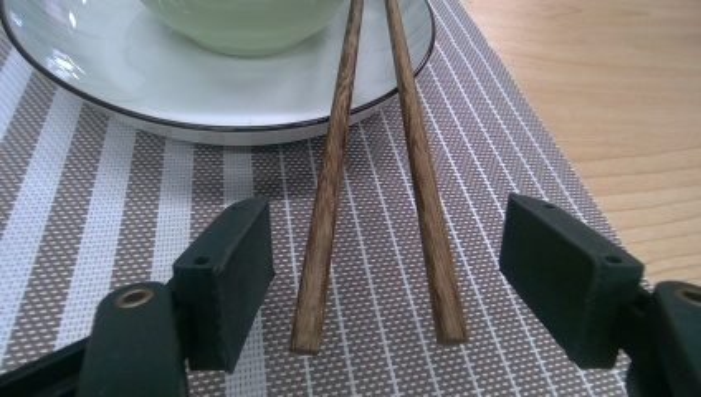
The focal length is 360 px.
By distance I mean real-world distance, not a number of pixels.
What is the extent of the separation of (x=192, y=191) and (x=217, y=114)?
3.4 cm

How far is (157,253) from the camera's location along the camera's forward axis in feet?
0.392

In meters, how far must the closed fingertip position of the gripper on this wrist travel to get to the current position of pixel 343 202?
0.033

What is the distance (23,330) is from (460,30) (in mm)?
259

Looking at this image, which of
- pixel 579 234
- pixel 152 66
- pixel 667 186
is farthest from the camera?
pixel 667 186

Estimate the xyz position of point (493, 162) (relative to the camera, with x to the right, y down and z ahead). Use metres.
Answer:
(0.067, -0.017, 0.170)

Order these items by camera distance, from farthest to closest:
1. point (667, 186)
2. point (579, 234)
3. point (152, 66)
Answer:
point (667, 186), point (152, 66), point (579, 234)

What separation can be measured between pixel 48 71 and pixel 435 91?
0.537 ft

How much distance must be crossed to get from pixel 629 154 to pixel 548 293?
6.33 inches

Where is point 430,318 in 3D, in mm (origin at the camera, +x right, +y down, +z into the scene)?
(27, 41, 122)

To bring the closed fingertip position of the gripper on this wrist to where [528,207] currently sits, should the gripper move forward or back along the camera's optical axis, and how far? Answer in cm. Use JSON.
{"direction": "back", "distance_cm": 2.8}

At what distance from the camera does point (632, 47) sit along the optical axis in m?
0.262

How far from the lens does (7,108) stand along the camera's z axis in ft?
0.470

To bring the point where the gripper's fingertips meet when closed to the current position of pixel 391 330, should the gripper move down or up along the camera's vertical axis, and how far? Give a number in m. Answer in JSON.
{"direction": "down", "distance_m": 0.036}

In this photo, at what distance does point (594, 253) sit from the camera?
0.220 ft

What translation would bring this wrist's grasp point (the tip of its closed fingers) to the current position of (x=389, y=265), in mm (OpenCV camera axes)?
(4, 17, 17)

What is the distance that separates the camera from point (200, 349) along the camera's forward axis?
6.6cm

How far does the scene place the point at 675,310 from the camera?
0.058 m

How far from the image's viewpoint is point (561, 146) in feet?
0.608

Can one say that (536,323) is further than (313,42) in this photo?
No

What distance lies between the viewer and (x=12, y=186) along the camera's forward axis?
0.409 ft

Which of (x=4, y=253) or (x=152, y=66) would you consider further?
(x=152, y=66)

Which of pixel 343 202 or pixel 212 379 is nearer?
pixel 212 379

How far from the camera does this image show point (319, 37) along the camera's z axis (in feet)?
0.617

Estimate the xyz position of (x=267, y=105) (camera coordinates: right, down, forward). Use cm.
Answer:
(-3.7, -4.1, 15.6)

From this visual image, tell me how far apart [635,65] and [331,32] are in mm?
215

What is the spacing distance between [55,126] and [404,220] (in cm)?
14.4
